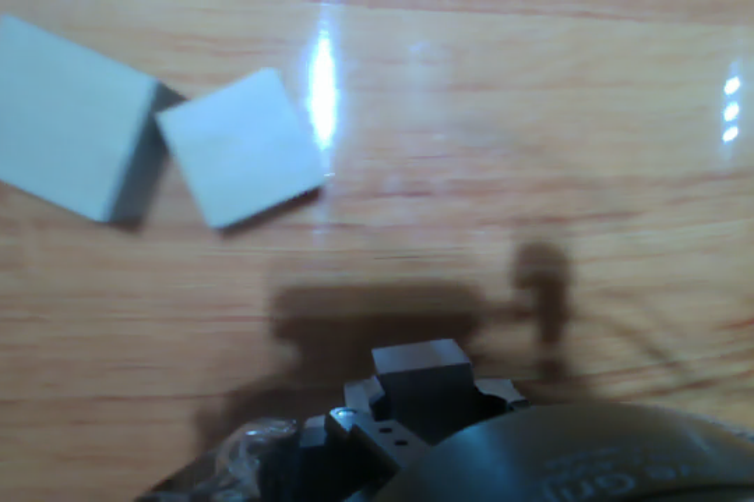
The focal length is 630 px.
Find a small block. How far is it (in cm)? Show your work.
Location: (240, 141)
Edges: (218, 90), (269, 207)
Size in the image = √((269 − 218)² + (207 − 90)²) = 128 px
Real size ≈ 4.9 cm
Depth = focal length × real size ÷ size in the image = 630 × 4.9 ÷ 128 = 24.1 cm
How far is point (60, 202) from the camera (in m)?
0.238
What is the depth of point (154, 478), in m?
0.310
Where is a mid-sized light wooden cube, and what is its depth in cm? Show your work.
Location: (57, 134)
Edges: (37, 196), (98, 54)
Size in the image = √((98 − 37)² + (196 − 54)²) = 155 px
Real size ≈ 5.7 cm
Depth = focal length × real size ÷ size in the image = 630 × 5.7 ÷ 155 = 23.2 cm
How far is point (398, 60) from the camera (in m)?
0.290
